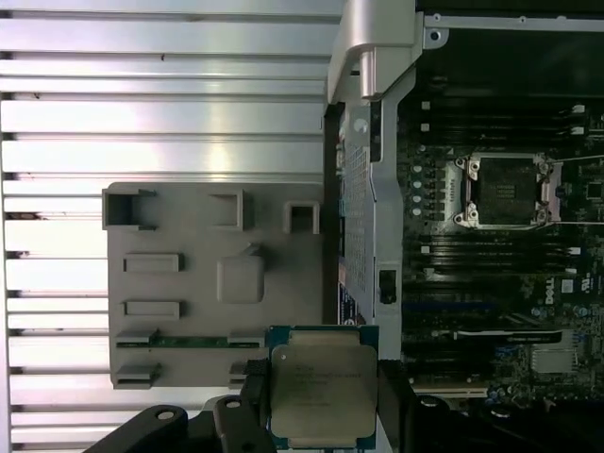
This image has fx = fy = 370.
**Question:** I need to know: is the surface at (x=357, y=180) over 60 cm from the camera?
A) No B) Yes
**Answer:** A)

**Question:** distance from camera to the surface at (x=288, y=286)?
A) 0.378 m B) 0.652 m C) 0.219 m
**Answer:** A)

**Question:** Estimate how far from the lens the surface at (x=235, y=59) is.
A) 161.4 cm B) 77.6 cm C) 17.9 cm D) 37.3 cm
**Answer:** D)

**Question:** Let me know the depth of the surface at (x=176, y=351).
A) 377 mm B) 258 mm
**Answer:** A)

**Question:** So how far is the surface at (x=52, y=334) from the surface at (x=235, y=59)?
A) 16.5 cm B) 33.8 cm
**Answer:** B)

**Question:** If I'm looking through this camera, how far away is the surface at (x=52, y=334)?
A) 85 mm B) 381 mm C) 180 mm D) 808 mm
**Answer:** B)

